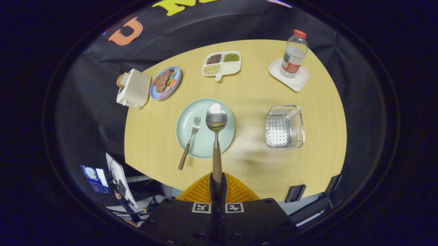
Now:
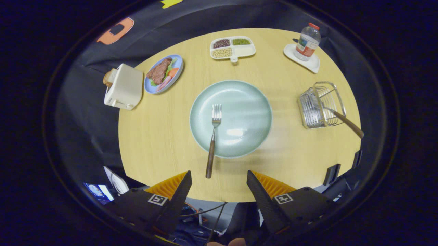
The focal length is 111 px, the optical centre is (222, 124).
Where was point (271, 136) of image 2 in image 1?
[234, 147]
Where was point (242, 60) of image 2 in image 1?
[226, 78]
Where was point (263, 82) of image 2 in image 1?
[238, 100]
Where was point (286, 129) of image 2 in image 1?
[248, 143]
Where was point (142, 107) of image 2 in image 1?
[147, 109]
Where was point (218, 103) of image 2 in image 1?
[198, 116]
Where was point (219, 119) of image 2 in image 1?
[197, 129]
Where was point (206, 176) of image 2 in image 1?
[179, 168]
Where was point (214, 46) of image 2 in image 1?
[207, 62]
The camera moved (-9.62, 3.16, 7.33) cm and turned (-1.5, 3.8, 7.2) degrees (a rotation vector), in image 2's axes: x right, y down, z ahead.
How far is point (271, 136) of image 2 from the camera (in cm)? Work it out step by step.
In image 1: (234, 147)
Lens distortion: too large to triangulate
Depth by eye: about 24.5 cm
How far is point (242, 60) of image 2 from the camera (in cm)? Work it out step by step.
In image 1: (226, 78)
Lens distortion: too large to triangulate
Depth by eye: about 29.7 cm
